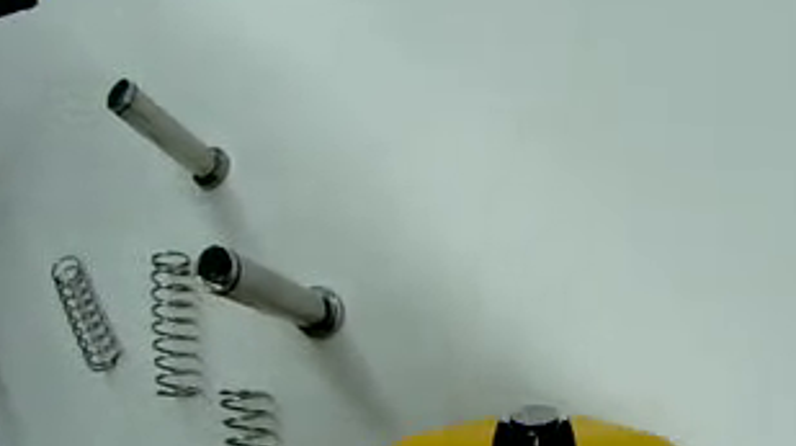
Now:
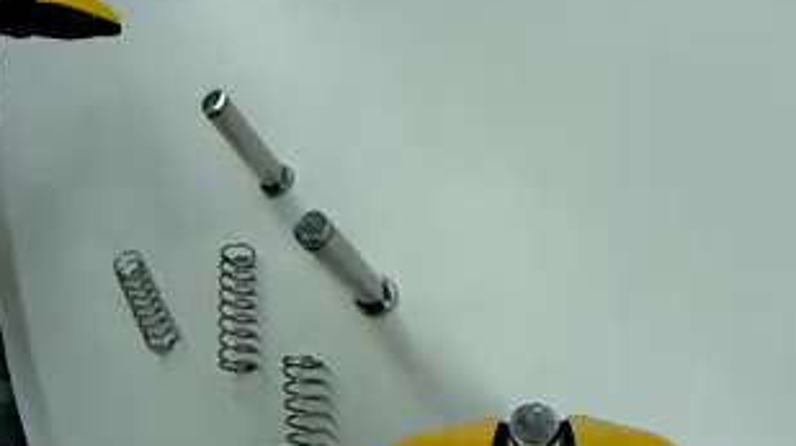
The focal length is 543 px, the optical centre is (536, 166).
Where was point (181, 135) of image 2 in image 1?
hidden
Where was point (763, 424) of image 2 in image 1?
out of view
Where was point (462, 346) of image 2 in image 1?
[420, 376]
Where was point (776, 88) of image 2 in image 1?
out of view
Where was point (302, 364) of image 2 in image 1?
[241, 395]
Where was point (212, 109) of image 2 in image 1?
[120, 103]
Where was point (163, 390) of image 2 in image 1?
[111, 410]
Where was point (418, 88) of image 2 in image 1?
[371, 49]
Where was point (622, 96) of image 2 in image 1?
[616, 58]
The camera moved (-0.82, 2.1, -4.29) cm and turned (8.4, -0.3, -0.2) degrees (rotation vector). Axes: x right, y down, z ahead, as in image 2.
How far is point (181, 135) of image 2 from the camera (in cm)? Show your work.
In image 1: hidden, so can't triangulate
Depth by eye ≈ 25.4 cm
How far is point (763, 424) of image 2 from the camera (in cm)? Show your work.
In image 1: out of view, so can't triangulate
Depth by eye ≈ 16.0 cm
